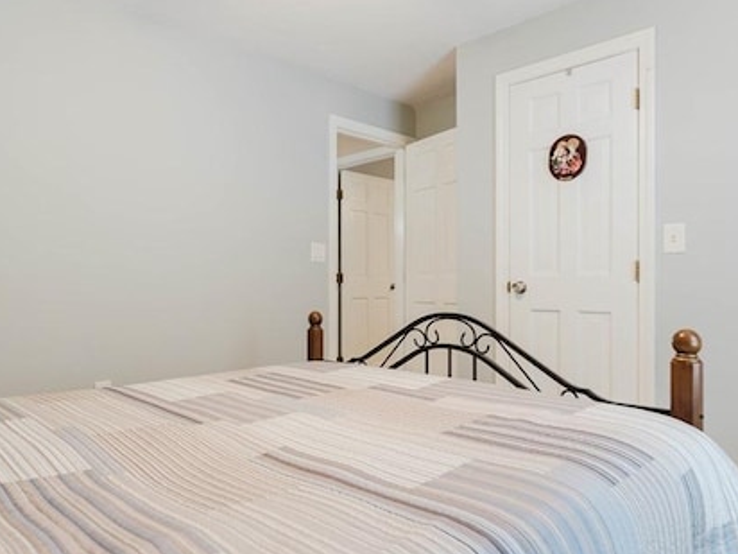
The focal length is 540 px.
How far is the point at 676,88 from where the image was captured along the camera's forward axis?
8.64 ft

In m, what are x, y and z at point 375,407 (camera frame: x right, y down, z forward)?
(0.01, 0.35, 1.43)

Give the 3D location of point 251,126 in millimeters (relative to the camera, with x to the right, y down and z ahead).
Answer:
(-704, -887, 3159)

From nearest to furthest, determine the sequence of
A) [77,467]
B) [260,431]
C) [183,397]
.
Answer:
1. [77,467]
2. [260,431]
3. [183,397]

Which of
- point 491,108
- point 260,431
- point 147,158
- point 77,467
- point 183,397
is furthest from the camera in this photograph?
point 491,108

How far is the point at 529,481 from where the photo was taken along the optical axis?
90 centimetres

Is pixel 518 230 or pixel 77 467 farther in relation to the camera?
pixel 518 230

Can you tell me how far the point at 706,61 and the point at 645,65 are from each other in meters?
0.24

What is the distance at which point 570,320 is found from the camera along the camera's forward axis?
9.61 feet

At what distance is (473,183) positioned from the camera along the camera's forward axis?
3286mm

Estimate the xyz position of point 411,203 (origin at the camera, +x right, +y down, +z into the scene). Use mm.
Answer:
(282, -527, 4012)

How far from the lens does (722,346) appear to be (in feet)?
8.15

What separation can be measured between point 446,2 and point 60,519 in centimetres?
279

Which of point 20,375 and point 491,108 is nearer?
point 20,375

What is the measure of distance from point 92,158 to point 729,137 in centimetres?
281

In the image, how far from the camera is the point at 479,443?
1119 millimetres

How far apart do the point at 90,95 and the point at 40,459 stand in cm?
206

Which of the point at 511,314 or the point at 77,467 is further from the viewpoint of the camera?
the point at 511,314

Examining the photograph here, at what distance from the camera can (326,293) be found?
3.58 metres

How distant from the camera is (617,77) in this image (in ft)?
9.18

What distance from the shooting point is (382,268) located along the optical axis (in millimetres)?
4882

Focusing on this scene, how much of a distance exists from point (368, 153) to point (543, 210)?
181cm

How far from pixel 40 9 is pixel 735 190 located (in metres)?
3.10
